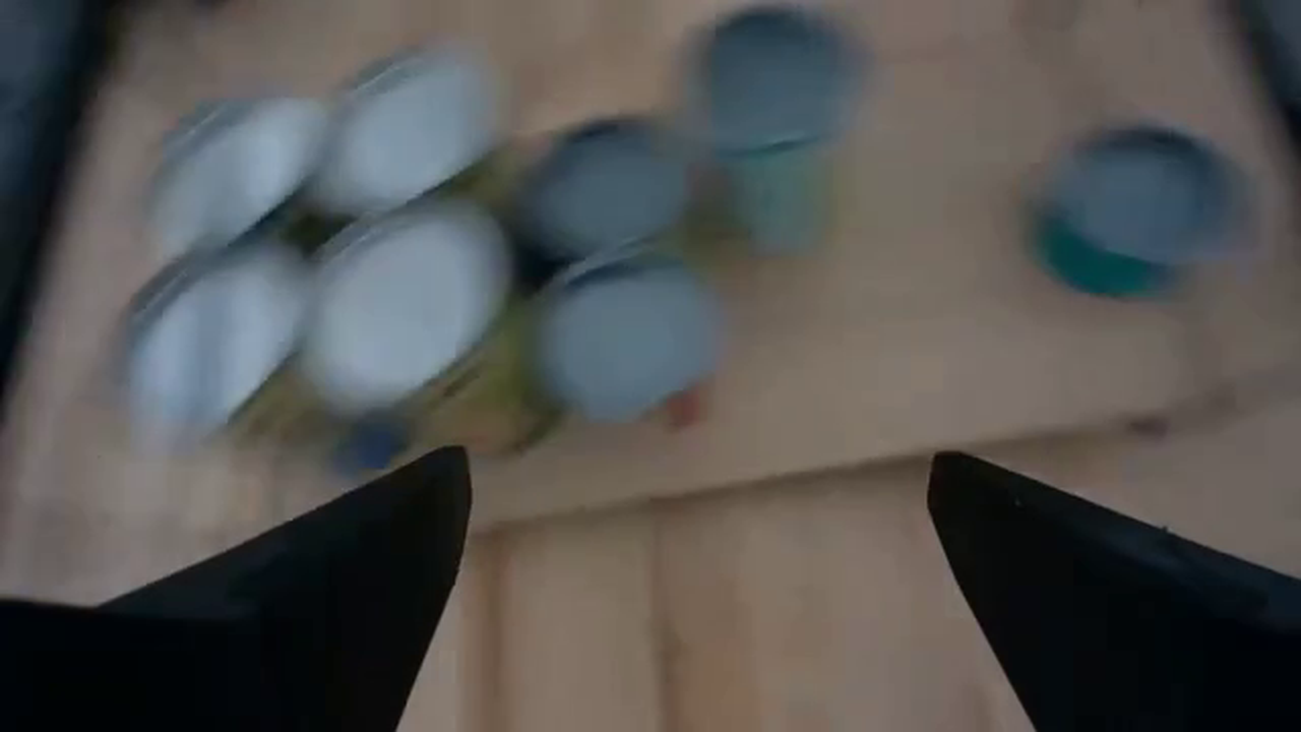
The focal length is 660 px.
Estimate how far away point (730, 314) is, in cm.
31.0
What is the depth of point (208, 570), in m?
0.06
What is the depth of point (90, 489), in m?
0.37
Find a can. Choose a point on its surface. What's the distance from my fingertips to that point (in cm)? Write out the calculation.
Where the fingertips would meet: at (716, 487), depth ≈ 11.0 cm
Can: at (1141, 212), depth ≈ 26.4 cm
Ahead = object depth - fingertip depth = 26.4 - 11.0 = 15.4 cm
Right of the fingertips ≈ 18.7 cm
Down from the fingertips ≈ -8.4 cm
Total distance = sqrt(ahead^2 + right^2 + down^2) = sqrt(15.4^2 + 18.7^2 + (-8.4)^2) = 25.6 cm
